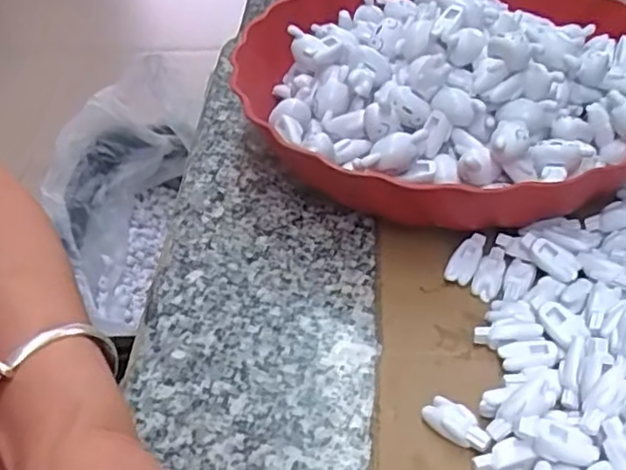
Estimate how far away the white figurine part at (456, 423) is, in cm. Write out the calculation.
Endpoints: (425, 405), (487, 448)
Actual size ≈ 2.9 cm
Size in the image = sqrt((487 - 425)^2 + (448 - 405)^2) = 75 px
Focal length ≈ 670 px
Depth = focal length * actual size / size in the image = 670 * 2.9 / 75 = 25.9 cm
